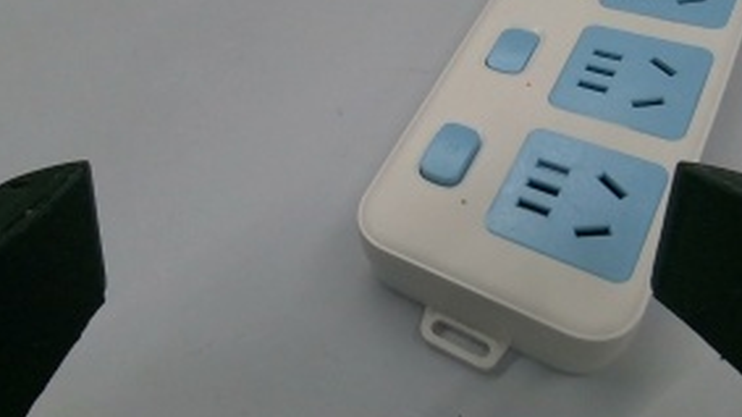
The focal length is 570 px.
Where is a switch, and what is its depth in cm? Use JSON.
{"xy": [449, 150], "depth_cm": 15.0}
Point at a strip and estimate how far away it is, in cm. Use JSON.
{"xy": [567, 108], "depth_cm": 15.2}
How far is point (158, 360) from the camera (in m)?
0.167
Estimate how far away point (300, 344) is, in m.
0.161
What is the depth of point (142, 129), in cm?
22.4
